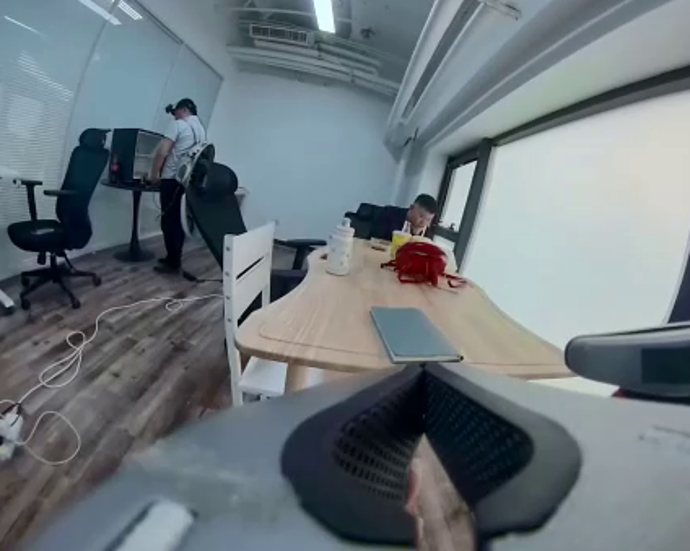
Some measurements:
What is the depth value of the spot at pixel (428, 60)? (Unit: inches) Just the number.
44.2
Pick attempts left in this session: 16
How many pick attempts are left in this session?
There are 16 pick attempts left in this session.
How far does the camera sit from the spot at pixel (502, 23)? (Unit: inches) Just the number.
23.3
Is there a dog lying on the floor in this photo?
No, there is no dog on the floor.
Quick one: how much further out is the spot at pixel (423, 82) than the spot at pixel (532, 176)? (Unit: inches) Just the number.
23.1
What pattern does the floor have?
The floor has a wood-plank pattern with streaky brown and grey grain.
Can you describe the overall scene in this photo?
This is an office-like room with a wooden table, several chairs and a large bright window on the right. One person sits with head lowered at the far end of the table, while another stands at the left by a dark box-shaped object on a small round table. White cables run across the floor, and part of a dark device fills the foreground.
